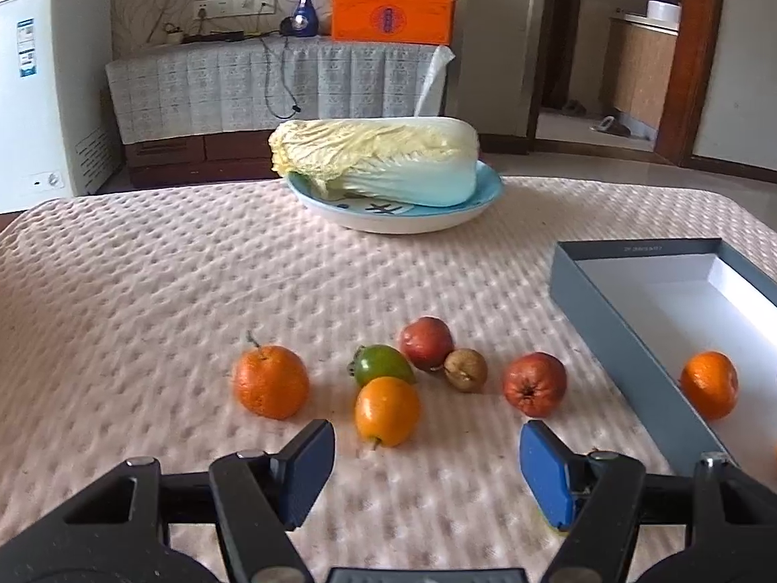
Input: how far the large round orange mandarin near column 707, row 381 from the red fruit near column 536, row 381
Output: around 9.8 cm
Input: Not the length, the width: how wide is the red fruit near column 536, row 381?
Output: around 3.3 cm
